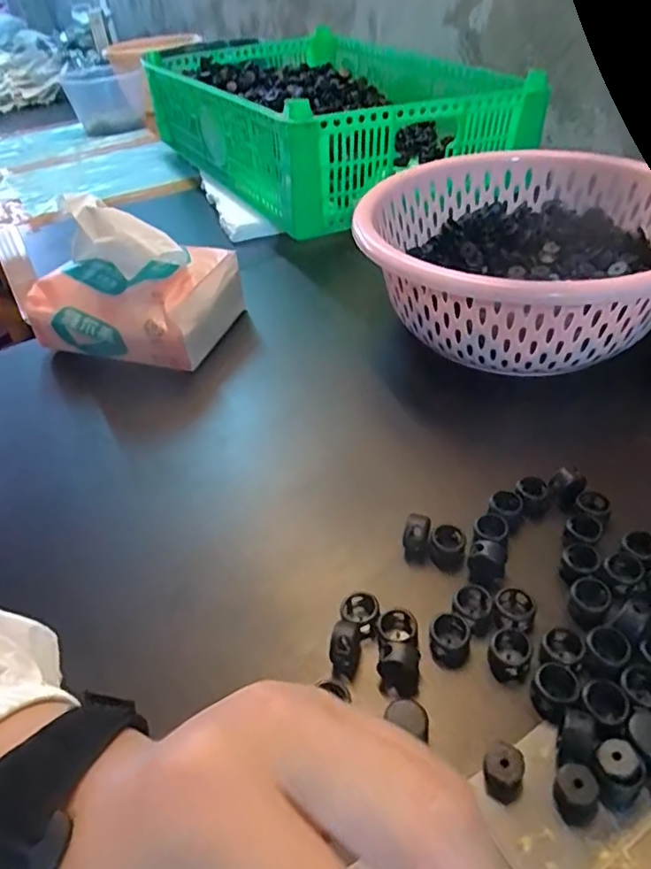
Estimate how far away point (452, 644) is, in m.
0.242
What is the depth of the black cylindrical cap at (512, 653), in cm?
24.4
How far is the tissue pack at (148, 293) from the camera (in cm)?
44.2
